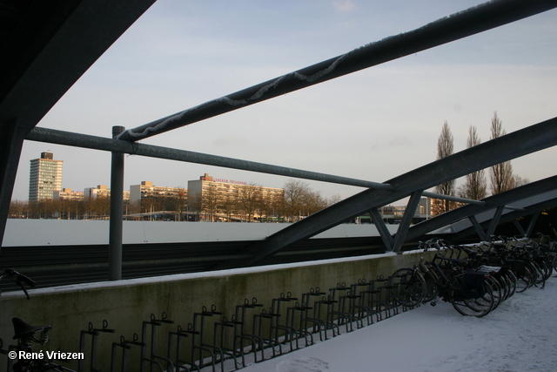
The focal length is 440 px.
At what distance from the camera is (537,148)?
8016mm

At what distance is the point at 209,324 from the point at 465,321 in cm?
390

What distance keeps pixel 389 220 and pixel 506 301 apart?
189 ft

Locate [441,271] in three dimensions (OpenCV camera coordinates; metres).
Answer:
(2.75, 1.43, 7.37)

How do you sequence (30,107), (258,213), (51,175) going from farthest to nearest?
(51,175) → (258,213) → (30,107)

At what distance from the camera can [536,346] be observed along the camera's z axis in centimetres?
519

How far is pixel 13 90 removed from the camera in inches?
108

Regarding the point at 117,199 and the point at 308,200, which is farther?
the point at 308,200

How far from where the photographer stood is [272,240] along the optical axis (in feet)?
34.8

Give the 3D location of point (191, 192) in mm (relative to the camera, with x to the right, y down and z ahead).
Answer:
(-12570, 876, 62938)

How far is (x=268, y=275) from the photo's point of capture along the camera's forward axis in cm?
569

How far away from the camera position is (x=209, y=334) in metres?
4.91

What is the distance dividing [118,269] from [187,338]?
40.7 inches

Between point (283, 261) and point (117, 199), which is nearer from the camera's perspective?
point (117, 199)

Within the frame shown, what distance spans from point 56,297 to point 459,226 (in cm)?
1809

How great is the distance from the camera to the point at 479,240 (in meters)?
23.3

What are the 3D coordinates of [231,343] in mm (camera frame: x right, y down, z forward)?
(-560, 1859, 5168)

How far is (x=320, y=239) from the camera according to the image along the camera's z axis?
13055 millimetres

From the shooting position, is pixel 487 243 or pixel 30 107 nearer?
pixel 30 107

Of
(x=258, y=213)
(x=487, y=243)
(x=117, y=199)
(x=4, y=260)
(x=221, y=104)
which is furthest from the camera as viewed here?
(x=258, y=213)

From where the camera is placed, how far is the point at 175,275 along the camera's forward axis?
489cm

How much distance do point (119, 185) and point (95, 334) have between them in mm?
1634

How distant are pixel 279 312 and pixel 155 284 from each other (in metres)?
2.02
